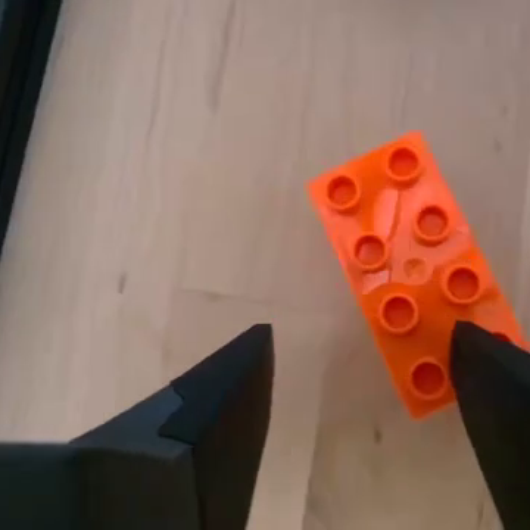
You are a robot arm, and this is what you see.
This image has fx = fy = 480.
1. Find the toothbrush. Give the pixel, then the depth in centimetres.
not in this picture
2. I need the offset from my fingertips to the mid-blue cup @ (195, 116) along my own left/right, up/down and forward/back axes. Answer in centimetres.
not in frame
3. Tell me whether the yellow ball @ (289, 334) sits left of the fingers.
not in this picture
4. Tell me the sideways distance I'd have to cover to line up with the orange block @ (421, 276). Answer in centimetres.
right by 1.3 cm
